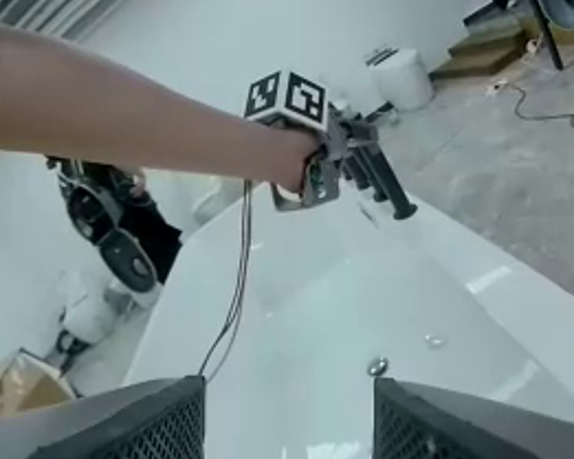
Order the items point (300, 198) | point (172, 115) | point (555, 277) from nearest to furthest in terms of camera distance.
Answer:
point (172, 115), point (300, 198), point (555, 277)

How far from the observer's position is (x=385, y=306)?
1.018 m

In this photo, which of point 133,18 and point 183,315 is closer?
point 183,315

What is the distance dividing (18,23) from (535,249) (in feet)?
11.775

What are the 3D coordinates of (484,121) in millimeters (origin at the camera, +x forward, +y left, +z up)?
(1810, -1216, 661)

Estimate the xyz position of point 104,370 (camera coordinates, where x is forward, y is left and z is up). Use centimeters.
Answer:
(261.2, 161.3, -125.0)

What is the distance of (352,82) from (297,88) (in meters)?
3.116

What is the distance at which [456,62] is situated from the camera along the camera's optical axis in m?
2.837

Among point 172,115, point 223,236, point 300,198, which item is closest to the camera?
point 172,115

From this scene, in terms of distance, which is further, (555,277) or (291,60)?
(291,60)

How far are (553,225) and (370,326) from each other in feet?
2.391

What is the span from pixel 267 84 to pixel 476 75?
292.7 cm

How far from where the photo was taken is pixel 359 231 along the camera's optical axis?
129.0 cm

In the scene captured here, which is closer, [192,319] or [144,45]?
[192,319]

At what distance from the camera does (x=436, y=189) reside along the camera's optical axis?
161.1 centimetres

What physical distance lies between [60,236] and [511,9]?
5.196m

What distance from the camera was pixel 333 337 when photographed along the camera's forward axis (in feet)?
3.523

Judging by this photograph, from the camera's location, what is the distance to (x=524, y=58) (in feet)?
7.041

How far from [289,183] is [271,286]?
105.9cm

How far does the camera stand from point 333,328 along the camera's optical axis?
3.645ft

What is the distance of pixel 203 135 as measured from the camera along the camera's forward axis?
290 mm

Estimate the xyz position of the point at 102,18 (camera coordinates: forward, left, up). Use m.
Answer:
(2.548, 1.722, 1.956)

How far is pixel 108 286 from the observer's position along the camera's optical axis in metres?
3.312
